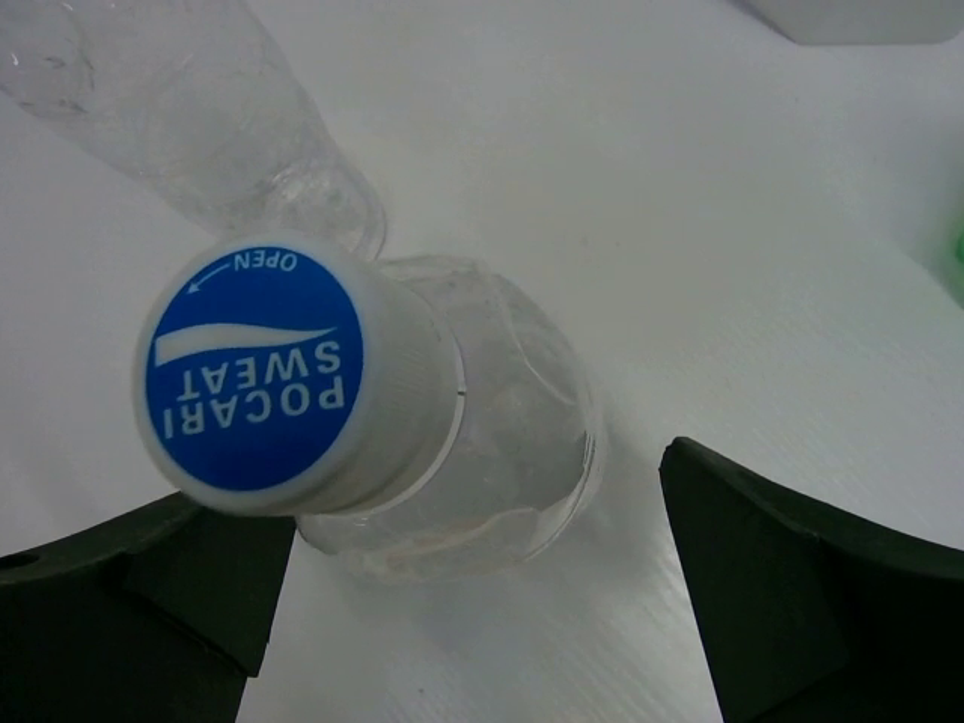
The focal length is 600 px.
> The white cap seen at <298, 383> — how wide is it in reality in m?
0.035 m
